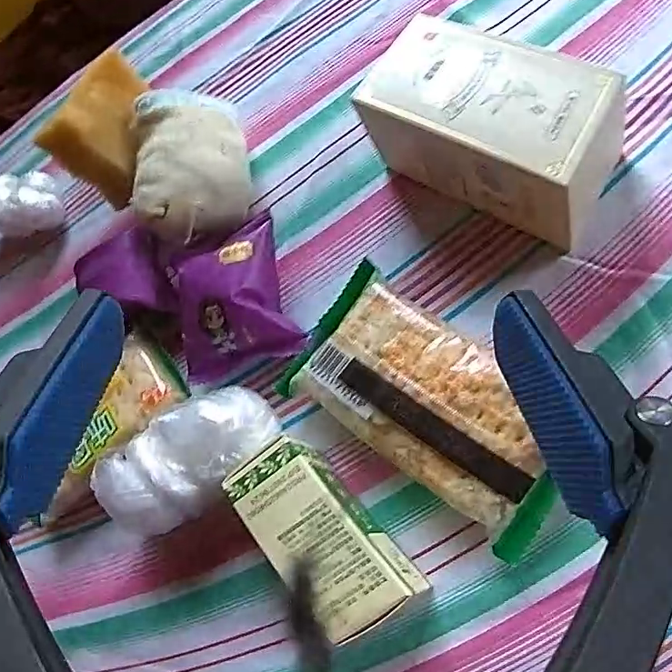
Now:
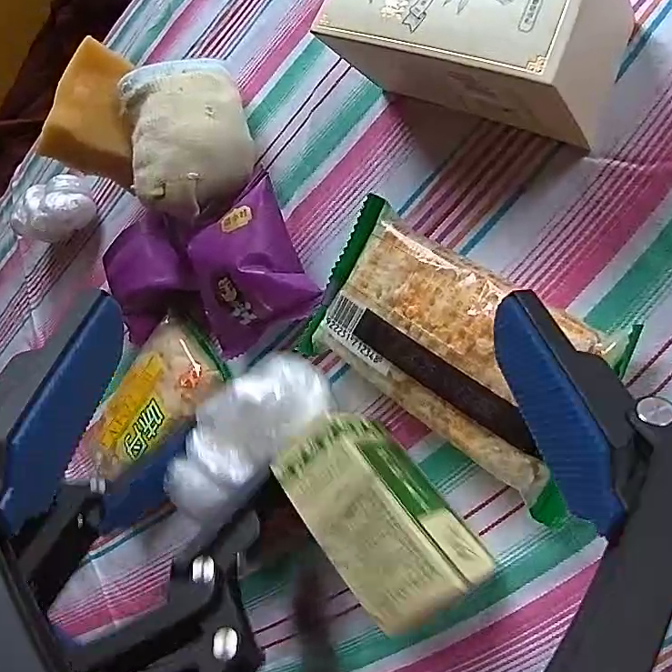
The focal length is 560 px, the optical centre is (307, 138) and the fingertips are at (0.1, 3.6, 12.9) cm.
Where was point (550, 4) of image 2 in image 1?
[573, 123]
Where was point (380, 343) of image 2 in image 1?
[365, 388]
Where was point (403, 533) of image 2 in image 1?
[357, 547]
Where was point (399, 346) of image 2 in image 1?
[383, 393]
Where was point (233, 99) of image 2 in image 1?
[242, 143]
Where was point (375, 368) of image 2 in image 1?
[355, 411]
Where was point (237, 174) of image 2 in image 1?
[235, 212]
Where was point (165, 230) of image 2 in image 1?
[146, 249]
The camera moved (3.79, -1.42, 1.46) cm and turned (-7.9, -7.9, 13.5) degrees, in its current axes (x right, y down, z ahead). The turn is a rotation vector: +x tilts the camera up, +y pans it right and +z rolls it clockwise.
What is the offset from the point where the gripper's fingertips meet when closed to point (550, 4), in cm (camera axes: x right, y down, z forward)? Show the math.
In image 1: (573, 123)
Lens distortion: noticeable, but triangulation still works here
With the camera's turn undone = (573, 123) rotated by (7.9, 7.9, -13.5) degrees = (660, -37)
Parallax in x = 660 - 550 = 110 px
Pixels from centre = 660 - 307 = 353 px
Depth = (focal length · move right - pixels from centre · move ahead) / parallax = (560 · 3.79 - 353 · 1.46) / 110 = (2122.4 - 515.38) / 110 = 1607.02 / 110 = 14.6 cm
Right of the camera ≈ 6.9 cm
Down from the camera ≈ -3.8 cm
Offset = (right, down, depth) - fingertips = (6.9, -3.8, 14.6) - (0.1, 3.6, 12.9) = (6.8, -7.4, 1.7) cm
Between the fingers? no
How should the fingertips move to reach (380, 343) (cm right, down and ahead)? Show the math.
In image 1: (365, 388)
Lens distortion: noticeable, but triangulation still works here
With the camera's turn undone = (365, 388) rotated by (7.9, 7.9, -13.5) degrees = (487, 278)
Parallax in x = 487 - 380 = 107 px
Pixels from centre = 487 - 307 = 180 px
Depth = (focal length · move right - pixels from centre · move ahead) / parallax = (560 · 3.79 - 180 · 1.46) / 107 = (2122.4 - 262.8) / 107 = 1859.6 / 107 = 17.4 cm
Right of the camera ≈ 2.4 cm
Down from the camera ≈ 6.7 cm
Offset = (right, down, depth) - fingertips = (2.4, 6.7, 17.4) - (0.1, 3.6, 12.9) = (2.3, 3.1, 4.5) cm
Between the fingers? no
